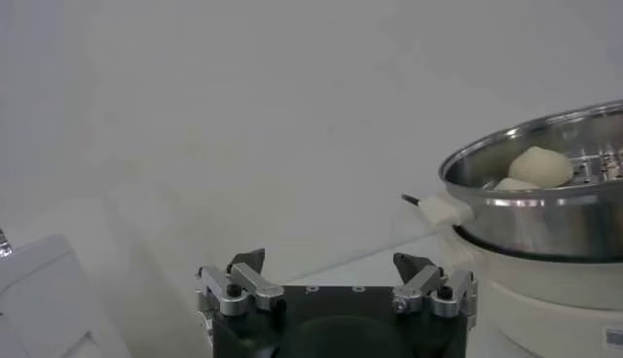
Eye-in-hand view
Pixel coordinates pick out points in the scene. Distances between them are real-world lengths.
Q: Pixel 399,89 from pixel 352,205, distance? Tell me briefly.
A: I'd say 26.3 centimetres.
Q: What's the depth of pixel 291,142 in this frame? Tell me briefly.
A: The camera is 67.6 centimetres from pixel 291,142.
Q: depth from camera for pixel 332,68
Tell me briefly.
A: It's 63.7 centimetres away.
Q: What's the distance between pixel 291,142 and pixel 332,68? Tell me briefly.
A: I'd say 17.0 centimetres.
